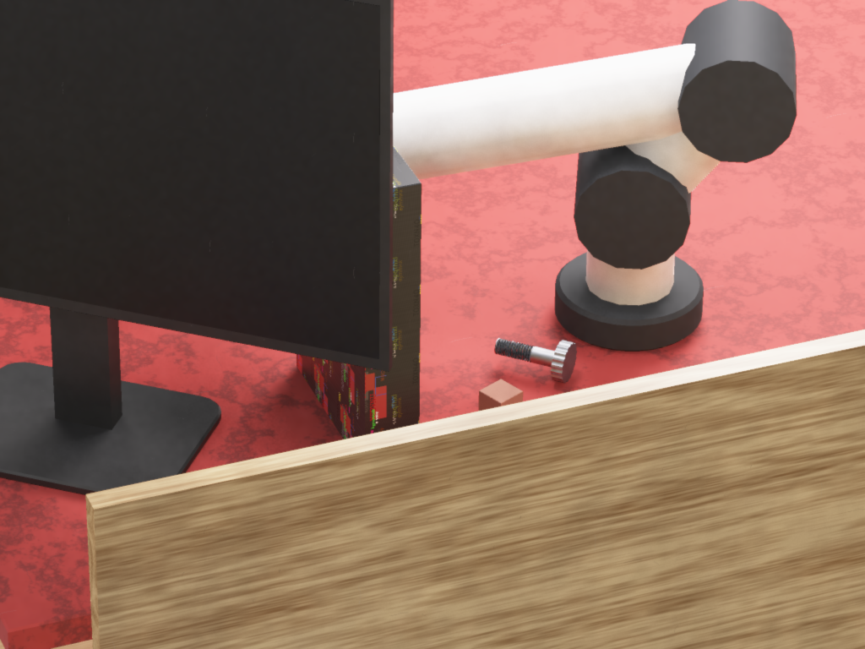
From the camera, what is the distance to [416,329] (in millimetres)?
3431

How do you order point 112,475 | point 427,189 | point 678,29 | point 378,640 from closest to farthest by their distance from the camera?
point 378,640
point 112,475
point 427,189
point 678,29

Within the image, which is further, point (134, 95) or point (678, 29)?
point (678, 29)

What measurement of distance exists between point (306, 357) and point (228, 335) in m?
0.19

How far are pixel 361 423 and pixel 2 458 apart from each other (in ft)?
1.05

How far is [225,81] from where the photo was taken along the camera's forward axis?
328.3 centimetres

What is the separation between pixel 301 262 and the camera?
3.35 meters

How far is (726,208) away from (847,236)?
126 mm

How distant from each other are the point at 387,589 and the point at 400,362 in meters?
0.47

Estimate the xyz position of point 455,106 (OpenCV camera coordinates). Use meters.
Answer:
(0.021, -0.197, 3.563)

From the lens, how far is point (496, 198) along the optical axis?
153.44 inches

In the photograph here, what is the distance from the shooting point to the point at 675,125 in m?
3.56

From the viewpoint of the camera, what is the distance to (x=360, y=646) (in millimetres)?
3024

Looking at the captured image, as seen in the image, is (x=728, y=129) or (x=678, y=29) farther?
(x=678, y=29)

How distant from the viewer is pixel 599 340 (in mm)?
3662

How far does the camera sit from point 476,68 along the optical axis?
4121mm

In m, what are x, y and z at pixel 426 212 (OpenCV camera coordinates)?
(-0.006, -0.110, 3.873)
